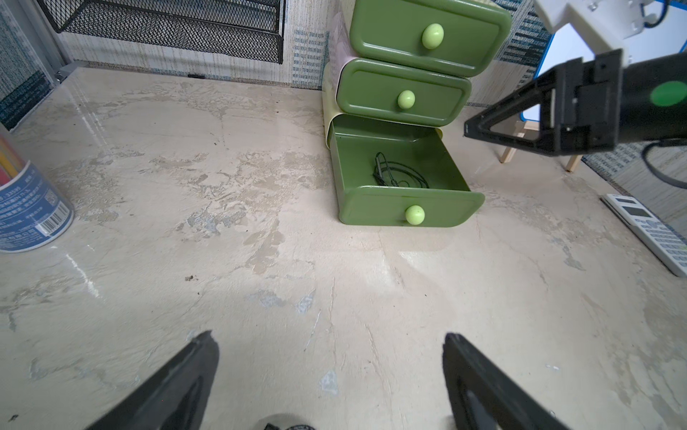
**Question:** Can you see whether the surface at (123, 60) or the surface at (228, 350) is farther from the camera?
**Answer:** the surface at (123, 60)

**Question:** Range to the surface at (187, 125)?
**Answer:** roughly 393 mm

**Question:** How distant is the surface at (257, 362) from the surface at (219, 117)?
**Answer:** roughly 372 mm

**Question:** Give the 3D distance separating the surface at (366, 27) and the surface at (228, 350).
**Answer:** roughly 343 mm

